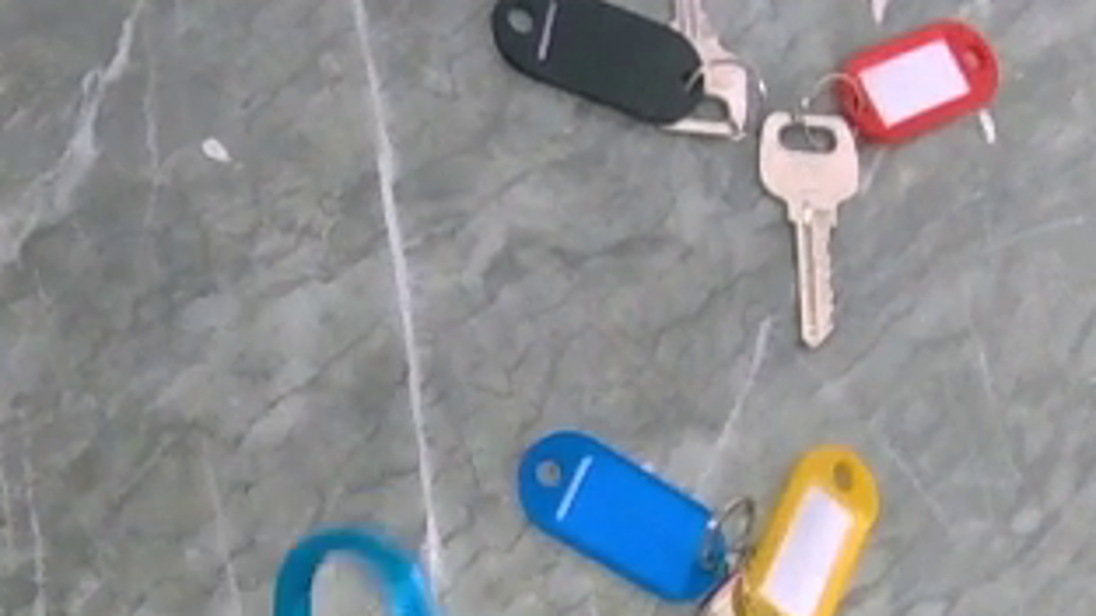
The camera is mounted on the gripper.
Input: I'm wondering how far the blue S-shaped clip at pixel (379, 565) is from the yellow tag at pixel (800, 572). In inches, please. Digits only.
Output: 3.6
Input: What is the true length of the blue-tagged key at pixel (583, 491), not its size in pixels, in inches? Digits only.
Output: 2.0
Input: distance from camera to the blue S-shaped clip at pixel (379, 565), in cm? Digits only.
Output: 26.4
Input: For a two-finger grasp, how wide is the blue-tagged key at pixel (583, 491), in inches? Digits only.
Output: 0.9
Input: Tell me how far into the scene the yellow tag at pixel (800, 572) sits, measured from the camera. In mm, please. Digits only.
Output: 291
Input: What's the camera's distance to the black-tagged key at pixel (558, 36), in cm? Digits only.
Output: 28.7
